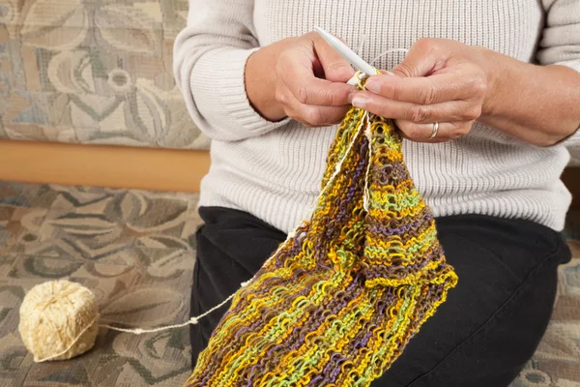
The ball of cream yarn is less than 800 mm from camera, true? -> no
What's the depth of point <385, 210> in this frame in mm? Just the number. -> 980
Does the camera see point <113, 232> at a greater distance than point <515, 8>? -> yes
